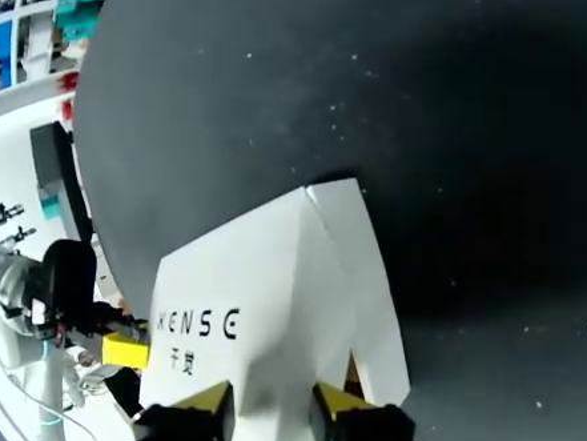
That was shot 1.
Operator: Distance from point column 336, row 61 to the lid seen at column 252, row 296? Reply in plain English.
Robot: Straight-line distance, the lid seen at column 252, row 296 to point column 336, row 61: 130 mm.
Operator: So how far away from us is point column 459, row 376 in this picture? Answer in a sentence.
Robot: Seen from the camera, point column 459, row 376 lies at a depth of 127 mm.
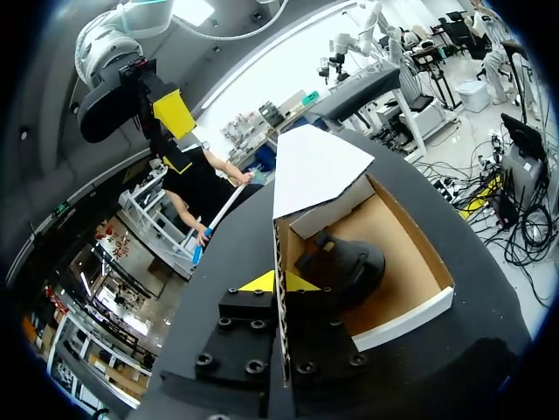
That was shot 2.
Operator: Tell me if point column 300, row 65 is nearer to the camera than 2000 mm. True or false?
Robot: false
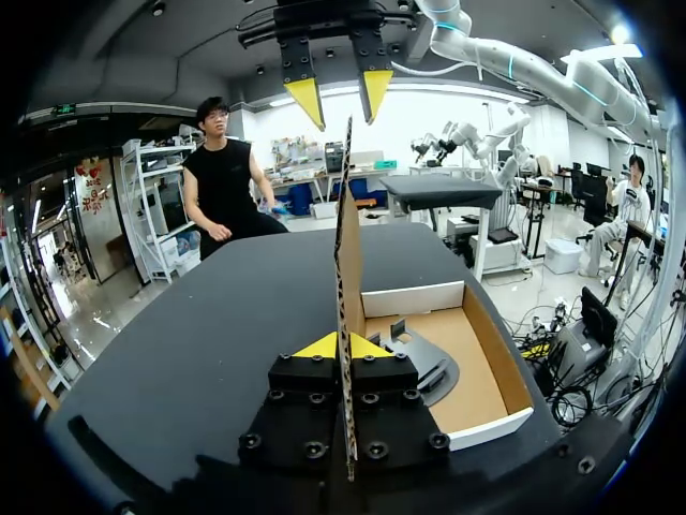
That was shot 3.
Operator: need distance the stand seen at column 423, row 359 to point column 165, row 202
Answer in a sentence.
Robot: In the real scene, the stand seen at column 423, row 359 and point column 165, row 202 are separated by 3308 mm, point to point.
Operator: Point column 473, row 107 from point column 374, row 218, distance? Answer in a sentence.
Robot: The vector from point column 473, row 107 to point column 374, row 218 has a length of 4119 mm.
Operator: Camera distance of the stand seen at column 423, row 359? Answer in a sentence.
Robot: The camera is separated from the stand seen at column 423, row 359 by 176 mm.
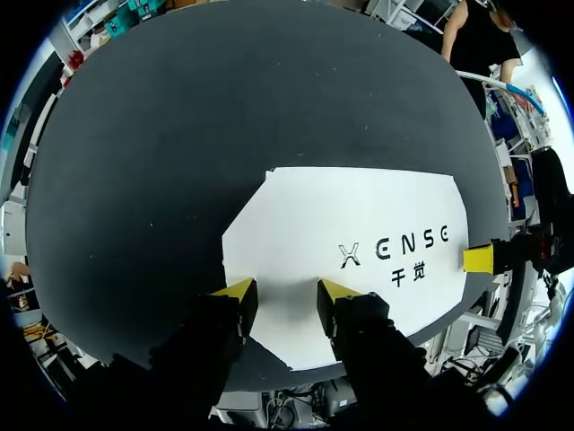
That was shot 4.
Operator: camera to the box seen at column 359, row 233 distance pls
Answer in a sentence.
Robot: Relative to the camera, the box seen at column 359, row 233 sits at a depth of 116 mm.
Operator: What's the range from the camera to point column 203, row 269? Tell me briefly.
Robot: The depth at point column 203, row 269 is 138 mm.
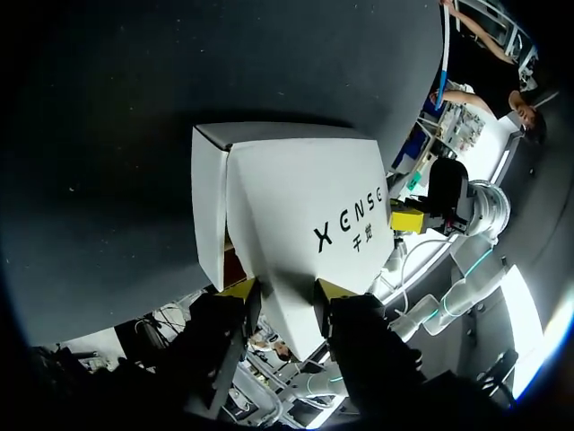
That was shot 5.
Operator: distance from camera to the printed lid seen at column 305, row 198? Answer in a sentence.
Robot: The depth of the printed lid seen at column 305, row 198 is 115 mm.
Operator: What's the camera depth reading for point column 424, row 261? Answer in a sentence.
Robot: Point column 424, row 261 lies at roughly 3778 mm from the camera.
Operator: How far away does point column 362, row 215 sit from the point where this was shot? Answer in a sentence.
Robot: From the lens, point column 362, row 215 is about 168 mm away.
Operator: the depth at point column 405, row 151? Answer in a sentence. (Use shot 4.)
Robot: In camera coordinates, point column 405, row 151 has a depth of 184 mm.
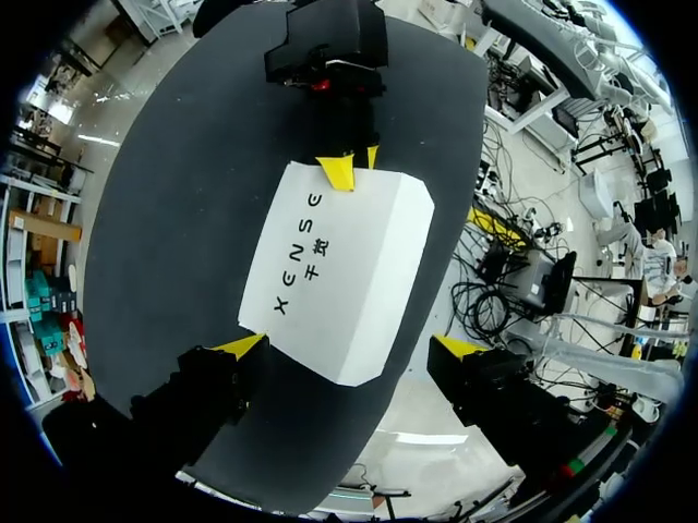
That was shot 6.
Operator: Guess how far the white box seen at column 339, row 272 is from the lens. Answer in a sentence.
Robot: Seen from the camera, the white box seen at column 339, row 272 lies at a depth of 190 mm.
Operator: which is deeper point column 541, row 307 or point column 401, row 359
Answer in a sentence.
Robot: Of point column 541, row 307 and point column 401, row 359, the one sitting further away is point column 541, row 307.
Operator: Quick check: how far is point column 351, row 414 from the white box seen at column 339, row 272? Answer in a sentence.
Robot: distance from point column 351, row 414 to the white box seen at column 339, row 272 is roughly 235 mm
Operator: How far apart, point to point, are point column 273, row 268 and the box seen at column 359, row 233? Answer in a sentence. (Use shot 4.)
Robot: The distance separating point column 273, row 268 and the box seen at column 359, row 233 is roughly 58 mm.
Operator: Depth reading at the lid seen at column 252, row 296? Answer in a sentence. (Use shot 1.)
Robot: Relative to the camera, the lid seen at column 252, row 296 sits at a depth of 131 mm.
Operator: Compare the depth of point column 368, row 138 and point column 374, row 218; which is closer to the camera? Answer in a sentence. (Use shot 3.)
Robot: Of point column 368, row 138 and point column 374, row 218, the shallower in depth is point column 374, row 218.
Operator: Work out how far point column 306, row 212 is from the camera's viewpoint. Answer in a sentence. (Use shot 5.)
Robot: The camera is separated from point column 306, row 212 by 116 mm.
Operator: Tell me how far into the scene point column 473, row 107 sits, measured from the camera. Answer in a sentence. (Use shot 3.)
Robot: The distance from the camera to point column 473, row 107 is 3738 mm.
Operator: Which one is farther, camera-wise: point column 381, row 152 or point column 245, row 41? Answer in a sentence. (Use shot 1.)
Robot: Of point column 381, row 152 and point column 245, row 41, the one sitting further away is point column 245, row 41.
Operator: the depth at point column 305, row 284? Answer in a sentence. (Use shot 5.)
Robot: Relative to the camera, point column 305, row 284 sits at a depth of 117 mm.
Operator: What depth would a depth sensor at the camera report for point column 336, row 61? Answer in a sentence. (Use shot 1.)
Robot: Along the camera's viewing axis, point column 336, row 61 is 131 mm out.
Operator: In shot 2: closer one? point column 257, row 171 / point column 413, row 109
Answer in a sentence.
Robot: Comparing point column 257, row 171 with point column 413, row 109, the nearer to the camera is point column 413, row 109.
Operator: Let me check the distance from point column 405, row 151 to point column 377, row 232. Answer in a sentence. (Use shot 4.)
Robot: distance from point column 405, row 151 to point column 377, row 232 is roughly 132 mm
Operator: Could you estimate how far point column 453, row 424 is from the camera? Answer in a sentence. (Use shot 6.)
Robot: The distance between the lens and point column 453, row 424 is 1019 mm.
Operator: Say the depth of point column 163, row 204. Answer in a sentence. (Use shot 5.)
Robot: The camera sees point column 163, row 204 at a depth of 109 mm.
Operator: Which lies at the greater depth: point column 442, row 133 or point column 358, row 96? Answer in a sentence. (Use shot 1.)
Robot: As for point column 442, row 133 and point column 358, row 96, the farther away is point column 358, row 96.
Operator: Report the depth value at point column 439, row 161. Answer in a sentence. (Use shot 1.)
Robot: In camera coordinates, point column 439, row 161 has a depth of 115 mm.
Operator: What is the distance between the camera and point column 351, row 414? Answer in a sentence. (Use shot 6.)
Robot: From the look of it, point column 351, row 414 is 278 mm from the camera.
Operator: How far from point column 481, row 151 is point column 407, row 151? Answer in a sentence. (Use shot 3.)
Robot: The direct distance between point column 407, row 151 and point column 481, row 151 works out to 3578 mm.
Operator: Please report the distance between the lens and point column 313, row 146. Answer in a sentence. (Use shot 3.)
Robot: The image puts point column 313, row 146 at a depth of 4463 mm.
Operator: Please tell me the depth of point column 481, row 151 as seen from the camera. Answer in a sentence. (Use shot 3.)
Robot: From the lens, point column 481, row 151 is about 1114 mm away.
